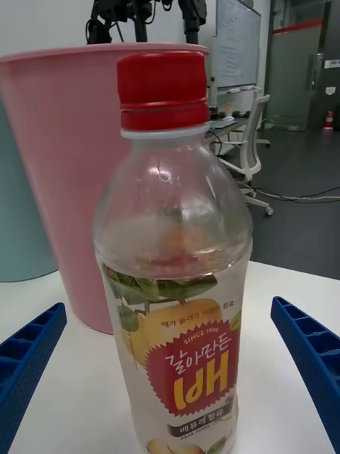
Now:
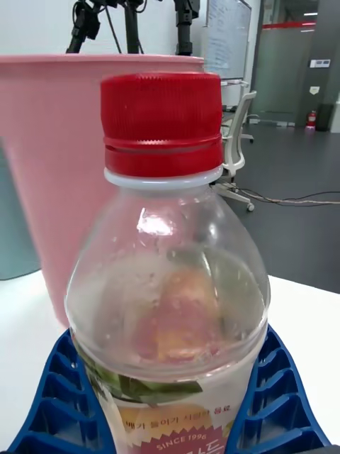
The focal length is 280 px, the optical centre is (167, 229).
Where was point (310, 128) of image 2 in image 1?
[328, 129]
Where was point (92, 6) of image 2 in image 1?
[104, 23]
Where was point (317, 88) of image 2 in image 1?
[333, 88]
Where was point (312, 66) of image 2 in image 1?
[326, 67]
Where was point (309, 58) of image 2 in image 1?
[323, 59]
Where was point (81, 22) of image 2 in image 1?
[93, 38]
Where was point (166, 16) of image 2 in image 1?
[176, 29]
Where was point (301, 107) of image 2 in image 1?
[317, 108]
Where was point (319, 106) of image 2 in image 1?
[336, 106]
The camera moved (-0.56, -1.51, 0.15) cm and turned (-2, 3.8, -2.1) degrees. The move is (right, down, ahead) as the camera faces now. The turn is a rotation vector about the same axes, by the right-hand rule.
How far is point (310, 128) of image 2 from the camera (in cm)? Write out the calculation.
In image 1: (328, 129)
Lens distortion: small
With the camera's turn undone = (328, 129) rotated by (2, -3.8, 2.1) degrees = (310, 127)
Parallax in y = 127 − 128 = -1 px, too small to triangulate
Depth ≈ 560.8 cm
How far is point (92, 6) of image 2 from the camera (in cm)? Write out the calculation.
In image 1: (104, 23)
Lens distortion: too large to triangulate
Depth ≈ 76.5 cm
